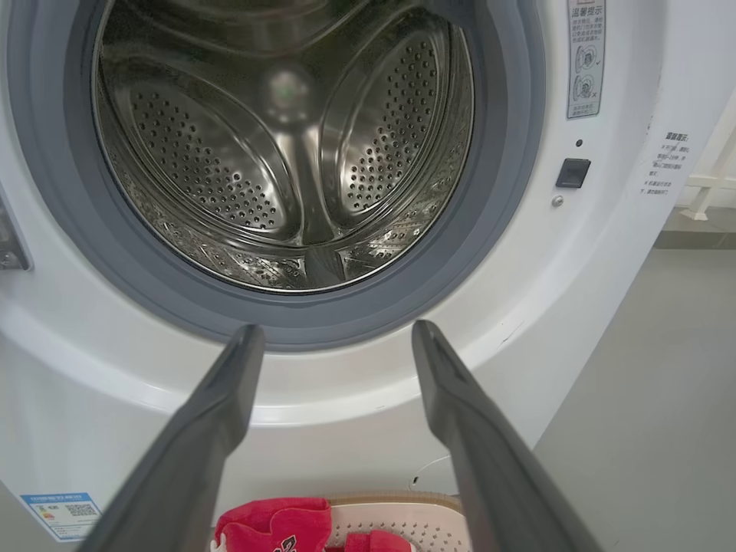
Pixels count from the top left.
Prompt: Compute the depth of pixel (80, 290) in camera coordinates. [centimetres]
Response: It's about 26 cm away.

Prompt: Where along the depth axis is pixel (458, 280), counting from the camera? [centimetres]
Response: 33 cm.

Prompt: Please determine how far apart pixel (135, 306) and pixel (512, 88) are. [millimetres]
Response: Somewhere around 318 mm.

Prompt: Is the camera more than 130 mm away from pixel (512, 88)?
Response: yes

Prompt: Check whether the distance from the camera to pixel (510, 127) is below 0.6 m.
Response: yes

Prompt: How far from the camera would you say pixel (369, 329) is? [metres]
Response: About 0.35 m from the camera.

